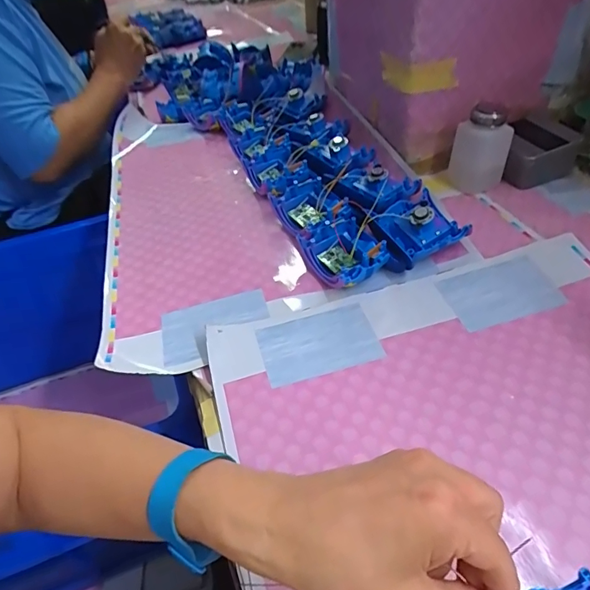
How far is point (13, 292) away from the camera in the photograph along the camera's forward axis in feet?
2.598

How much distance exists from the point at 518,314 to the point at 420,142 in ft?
0.902

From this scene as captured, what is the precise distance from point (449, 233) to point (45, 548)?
25.54 inches

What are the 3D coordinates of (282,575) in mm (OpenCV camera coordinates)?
(-6, 125, 196)

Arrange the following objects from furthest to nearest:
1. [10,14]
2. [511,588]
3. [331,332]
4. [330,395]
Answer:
[10,14], [331,332], [330,395], [511,588]

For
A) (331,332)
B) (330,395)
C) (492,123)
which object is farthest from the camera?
(492,123)

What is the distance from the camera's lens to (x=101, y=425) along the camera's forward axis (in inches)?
11.18

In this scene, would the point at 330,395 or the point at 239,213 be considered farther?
the point at 239,213

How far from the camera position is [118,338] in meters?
0.450

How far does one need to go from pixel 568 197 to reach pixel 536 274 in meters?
0.169

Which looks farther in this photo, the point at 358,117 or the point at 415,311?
the point at 358,117

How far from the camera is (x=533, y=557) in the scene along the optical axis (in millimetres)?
281

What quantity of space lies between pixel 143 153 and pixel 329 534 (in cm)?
67.9

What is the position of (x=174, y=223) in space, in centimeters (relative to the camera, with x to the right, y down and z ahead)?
(-15.8, -9.4, 57.9)

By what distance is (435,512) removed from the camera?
0.613 feet

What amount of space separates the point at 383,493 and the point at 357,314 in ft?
0.832

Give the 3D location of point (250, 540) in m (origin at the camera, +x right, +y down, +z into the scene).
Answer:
(-0.021, 0.114, 0.205)

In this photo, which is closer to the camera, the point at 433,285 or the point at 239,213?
the point at 433,285

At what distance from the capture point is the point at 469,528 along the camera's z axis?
0.612ft

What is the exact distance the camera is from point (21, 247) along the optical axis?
74.1 cm

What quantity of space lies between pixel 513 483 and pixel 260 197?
439 mm

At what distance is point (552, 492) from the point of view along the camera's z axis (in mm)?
310

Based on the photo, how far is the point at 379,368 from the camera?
395 mm
